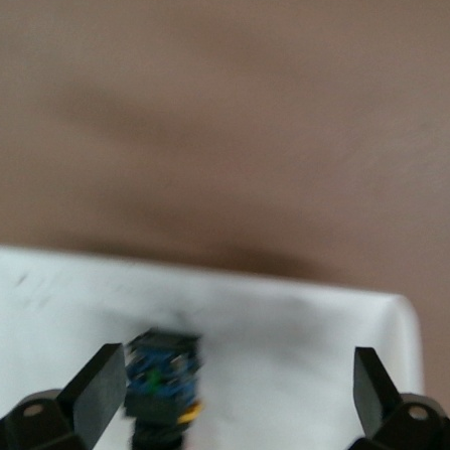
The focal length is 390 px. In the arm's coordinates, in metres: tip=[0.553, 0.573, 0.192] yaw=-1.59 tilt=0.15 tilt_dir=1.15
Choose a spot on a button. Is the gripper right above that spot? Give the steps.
Button: at (160, 378)
Where the gripper would land: (265, 306)
Gap right in the image ≈ -0.054 m
Gap up in the image ≈ -0.033 m
Image right, in the arm's axes = (cos(yaw), sin(yaw)) = (cos(-1.59), sin(-1.59)) = (-0.019, -1.000)
Image up, in the arm's axes = (-sin(yaw), cos(yaw)) = (1.000, -0.019)
Move = gap right × image right + gap up × image up = -0.054 × (-0.019, -1.000) + (-0.033) × (1.000, -0.019) = (-0.032, 0.055) m
Goal = tip + move = (0.553, 0.573) + (-0.032, 0.055) = (0.521, 0.628) m
Distance to move = √((-0.032)² + 0.055²) = 0.064 m
Lined up (within 0.02 m)? 0.064 ≥ 0.02, so no
